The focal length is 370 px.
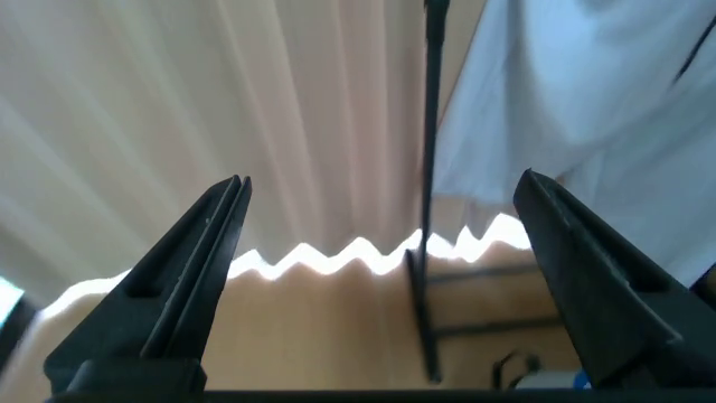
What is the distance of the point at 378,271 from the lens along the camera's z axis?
111.3 cm

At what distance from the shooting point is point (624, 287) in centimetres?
9.8

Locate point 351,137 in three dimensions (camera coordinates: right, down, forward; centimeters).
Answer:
(-0.4, -15.7, 86.7)

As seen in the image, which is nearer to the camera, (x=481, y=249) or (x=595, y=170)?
(x=595, y=170)

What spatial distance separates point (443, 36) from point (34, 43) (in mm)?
683

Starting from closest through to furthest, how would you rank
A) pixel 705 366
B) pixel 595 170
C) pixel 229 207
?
pixel 705 366 < pixel 229 207 < pixel 595 170

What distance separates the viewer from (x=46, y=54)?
0.635 m

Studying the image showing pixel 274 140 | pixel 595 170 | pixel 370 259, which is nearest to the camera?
pixel 595 170

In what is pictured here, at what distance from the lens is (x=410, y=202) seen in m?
1.004

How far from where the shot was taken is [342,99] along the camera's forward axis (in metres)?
0.785

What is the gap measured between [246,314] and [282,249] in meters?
0.220

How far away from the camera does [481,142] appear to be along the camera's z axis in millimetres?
807

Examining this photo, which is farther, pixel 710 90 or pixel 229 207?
pixel 710 90

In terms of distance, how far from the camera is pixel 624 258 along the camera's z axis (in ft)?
0.351

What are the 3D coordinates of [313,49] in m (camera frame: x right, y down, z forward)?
(-0.074, -0.286, 0.677)

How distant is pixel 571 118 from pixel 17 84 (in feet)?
3.208

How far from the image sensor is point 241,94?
2.463ft

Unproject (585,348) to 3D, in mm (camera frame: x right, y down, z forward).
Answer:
(72, 45, 111)

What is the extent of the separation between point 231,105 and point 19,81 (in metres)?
0.369

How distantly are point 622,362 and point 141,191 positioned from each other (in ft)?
3.330

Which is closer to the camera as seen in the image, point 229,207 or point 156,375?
point 156,375

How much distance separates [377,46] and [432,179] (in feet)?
0.867

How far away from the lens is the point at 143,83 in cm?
69.9
